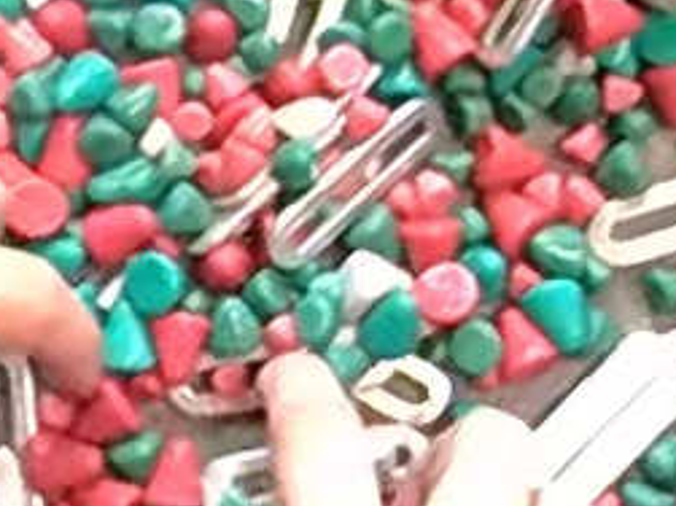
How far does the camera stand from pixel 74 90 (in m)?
0.403

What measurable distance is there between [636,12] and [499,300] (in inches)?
2.98

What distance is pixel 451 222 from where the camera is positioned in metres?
0.415

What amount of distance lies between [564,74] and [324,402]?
10.2cm

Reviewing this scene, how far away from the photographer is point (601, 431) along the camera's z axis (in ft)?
1.337

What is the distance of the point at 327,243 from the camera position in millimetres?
411

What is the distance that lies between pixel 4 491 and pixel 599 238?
0.501 feet

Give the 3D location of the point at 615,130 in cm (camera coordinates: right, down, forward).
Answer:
(6.7, -3.0, 41.5)

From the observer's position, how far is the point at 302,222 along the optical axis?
0.405 m

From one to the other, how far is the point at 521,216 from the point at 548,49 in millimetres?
41

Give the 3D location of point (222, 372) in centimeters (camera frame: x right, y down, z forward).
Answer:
(-2.7, 2.8, 40.7)

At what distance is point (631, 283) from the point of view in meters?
0.417

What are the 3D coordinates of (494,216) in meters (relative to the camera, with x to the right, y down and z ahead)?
(0.037, -0.009, 0.412)

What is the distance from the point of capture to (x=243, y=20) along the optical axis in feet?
1.359

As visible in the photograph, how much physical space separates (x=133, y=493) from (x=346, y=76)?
0.109 meters

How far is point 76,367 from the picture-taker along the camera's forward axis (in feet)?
1.258

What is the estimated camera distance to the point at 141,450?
402 mm
